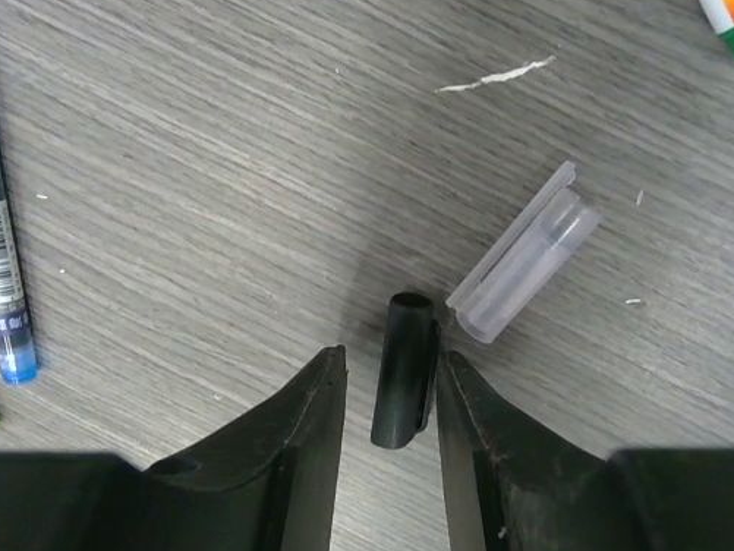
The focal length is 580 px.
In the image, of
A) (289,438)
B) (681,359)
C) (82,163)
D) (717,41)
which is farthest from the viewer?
(82,163)

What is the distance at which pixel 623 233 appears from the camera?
12.9 centimetres

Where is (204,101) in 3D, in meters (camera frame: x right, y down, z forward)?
(-0.040, -0.042, 0.144)

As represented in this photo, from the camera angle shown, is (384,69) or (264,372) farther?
(264,372)

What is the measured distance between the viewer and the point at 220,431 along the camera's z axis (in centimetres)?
9.0

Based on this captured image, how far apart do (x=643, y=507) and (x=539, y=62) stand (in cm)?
11.0

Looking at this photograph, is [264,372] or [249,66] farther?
[264,372]

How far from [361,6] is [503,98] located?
0.122ft

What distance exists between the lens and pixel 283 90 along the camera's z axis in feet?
0.45

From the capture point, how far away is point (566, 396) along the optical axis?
0.15m

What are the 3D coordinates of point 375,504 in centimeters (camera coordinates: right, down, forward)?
(0.3, 7.0, 17.3)

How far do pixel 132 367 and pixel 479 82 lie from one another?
0.13 meters

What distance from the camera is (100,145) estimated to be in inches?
6.11

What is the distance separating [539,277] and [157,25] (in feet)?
0.35

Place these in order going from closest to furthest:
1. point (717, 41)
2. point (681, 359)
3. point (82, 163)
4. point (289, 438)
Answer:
1. point (289, 438)
2. point (717, 41)
3. point (681, 359)
4. point (82, 163)

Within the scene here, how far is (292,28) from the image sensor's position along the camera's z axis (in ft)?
0.43

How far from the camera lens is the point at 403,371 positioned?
0.14 metres

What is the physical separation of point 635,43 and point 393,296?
77 mm

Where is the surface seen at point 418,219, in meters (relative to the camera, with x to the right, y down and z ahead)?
(0.013, -0.014, 0.140)

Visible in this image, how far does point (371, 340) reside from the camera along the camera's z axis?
154 millimetres

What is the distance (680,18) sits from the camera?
0.368 ft

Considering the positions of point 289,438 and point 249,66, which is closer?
point 289,438

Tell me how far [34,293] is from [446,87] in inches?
5.38
